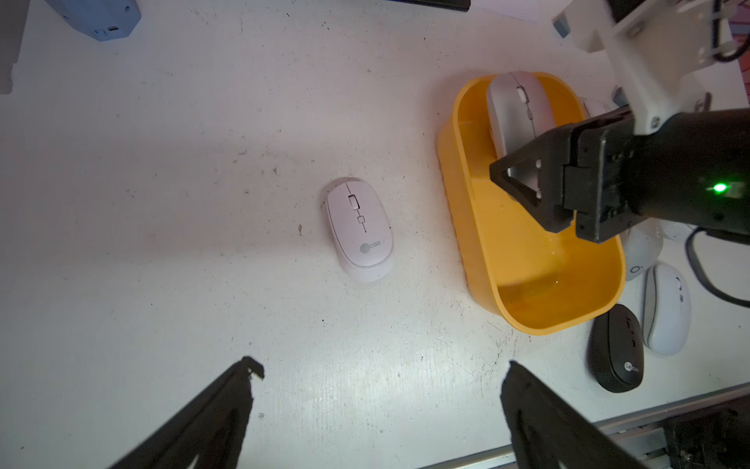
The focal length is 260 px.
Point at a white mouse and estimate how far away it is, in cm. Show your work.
Pixel: (360, 227)
Edges: (349, 181), (374, 280)
Size in the image = sqrt((374 - 349)**2 + (280 - 181)**2) = 102 px
Real size ~ 9.9 cm
Distance from the camera = focal length * real size / size in the image = 260 * 9.9 / 102 = 25.2 cm
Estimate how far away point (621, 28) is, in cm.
14.3
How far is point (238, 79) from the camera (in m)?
0.28
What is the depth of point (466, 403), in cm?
28.5
